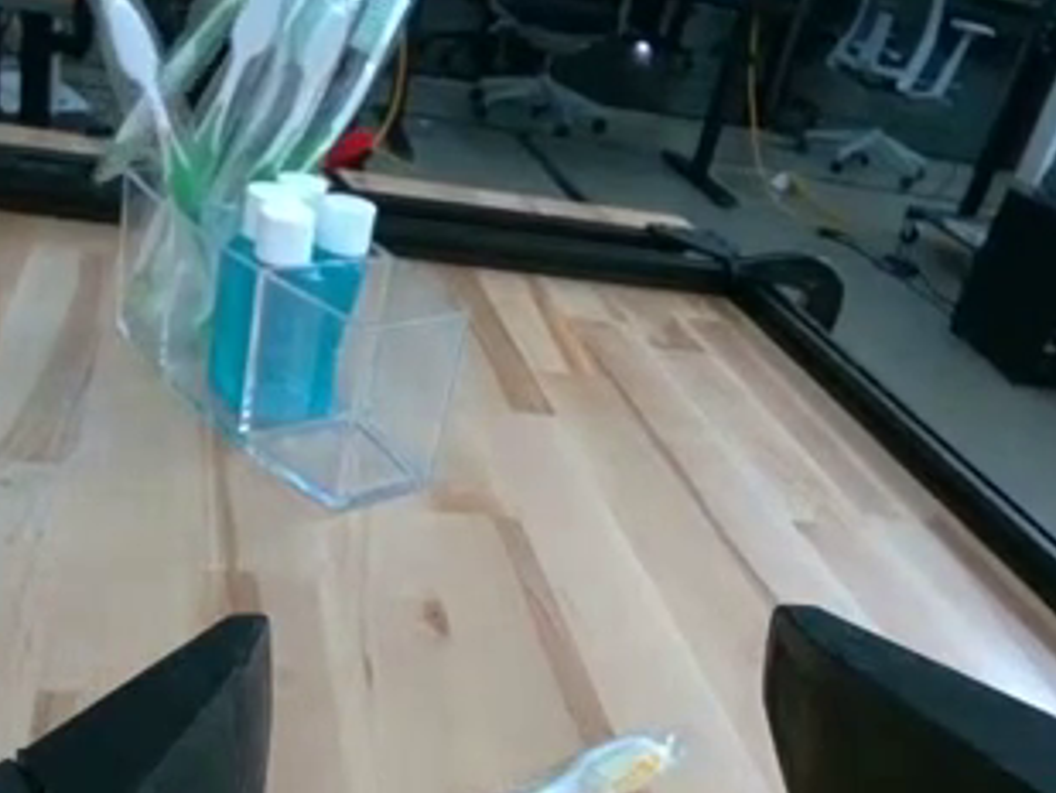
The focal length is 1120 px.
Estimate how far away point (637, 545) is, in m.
0.46
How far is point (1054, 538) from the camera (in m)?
0.50
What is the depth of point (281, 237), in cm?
43.0
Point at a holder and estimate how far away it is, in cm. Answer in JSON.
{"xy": [309, 353], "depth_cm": 46.5}
